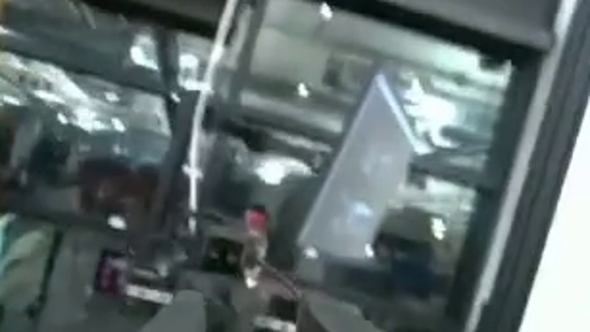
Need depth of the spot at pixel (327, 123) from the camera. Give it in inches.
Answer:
101.1
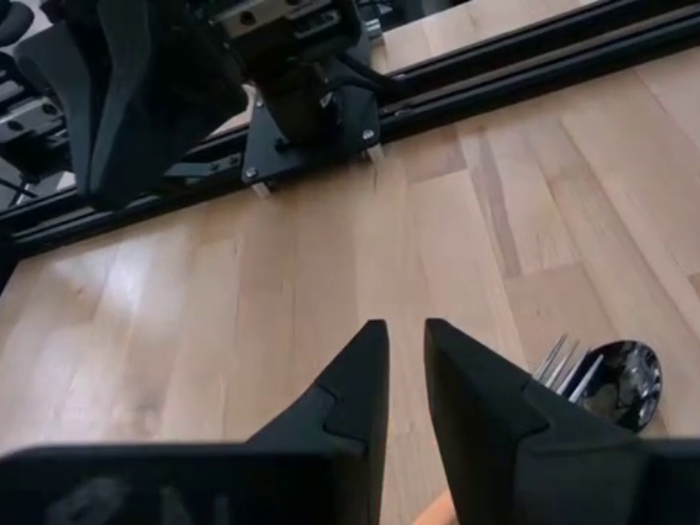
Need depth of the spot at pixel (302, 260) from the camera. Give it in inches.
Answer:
14.4
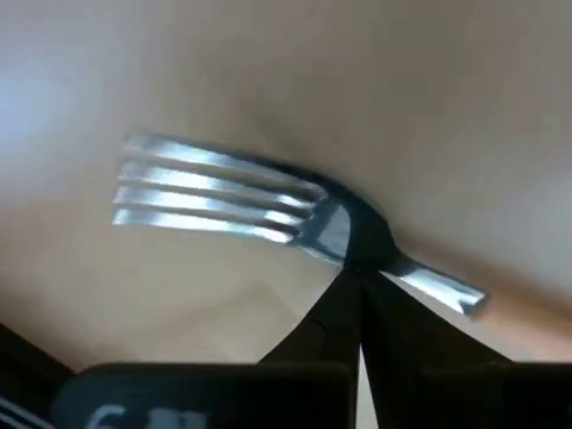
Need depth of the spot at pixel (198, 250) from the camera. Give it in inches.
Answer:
4.2
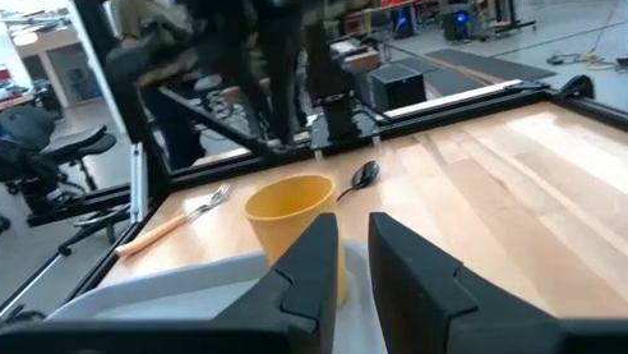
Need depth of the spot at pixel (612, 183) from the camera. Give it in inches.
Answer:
17.4
